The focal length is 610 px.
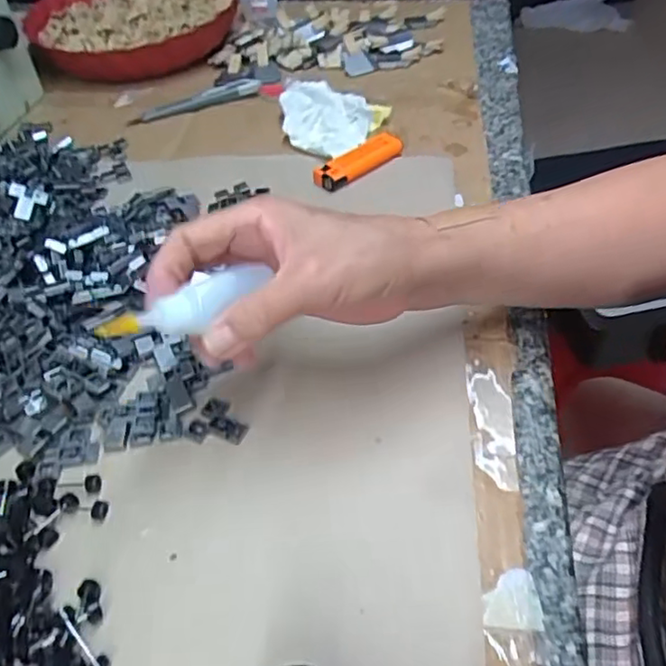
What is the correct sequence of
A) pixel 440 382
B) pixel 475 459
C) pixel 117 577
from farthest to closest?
1. pixel 440 382
2. pixel 475 459
3. pixel 117 577

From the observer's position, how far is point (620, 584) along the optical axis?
0.312m

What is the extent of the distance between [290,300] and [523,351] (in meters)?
0.168

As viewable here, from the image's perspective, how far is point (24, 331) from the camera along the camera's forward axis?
1.211 ft

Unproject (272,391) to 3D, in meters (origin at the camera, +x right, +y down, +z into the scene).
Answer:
(-0.034, 0.032, 0.343)

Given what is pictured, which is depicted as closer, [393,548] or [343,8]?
[393,548]

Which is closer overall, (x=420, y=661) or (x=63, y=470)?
(x=420, y=661)

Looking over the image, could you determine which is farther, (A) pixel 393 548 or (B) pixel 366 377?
(B) pixel 366 377

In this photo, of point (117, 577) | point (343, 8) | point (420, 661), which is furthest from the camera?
point (343, 8)

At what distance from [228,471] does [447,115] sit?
382 millimetres

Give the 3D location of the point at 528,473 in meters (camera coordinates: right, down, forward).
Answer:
(0.100, 0.072, 0.315)

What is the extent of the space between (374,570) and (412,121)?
0.399 metres

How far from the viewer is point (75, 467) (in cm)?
32.0

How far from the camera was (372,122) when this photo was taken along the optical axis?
1.757ft

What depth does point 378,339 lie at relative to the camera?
0.370 meters

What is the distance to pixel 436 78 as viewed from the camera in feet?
2.033

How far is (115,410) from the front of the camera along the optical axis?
33.5 cm

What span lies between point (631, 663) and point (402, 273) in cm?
20.8

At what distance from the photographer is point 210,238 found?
0.291 meters

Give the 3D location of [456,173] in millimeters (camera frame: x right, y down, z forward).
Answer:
(101, -130, 493)

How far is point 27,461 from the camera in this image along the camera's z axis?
0.319 metres

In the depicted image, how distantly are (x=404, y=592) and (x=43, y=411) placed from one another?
21.6 cm

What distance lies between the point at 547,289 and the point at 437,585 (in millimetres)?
167
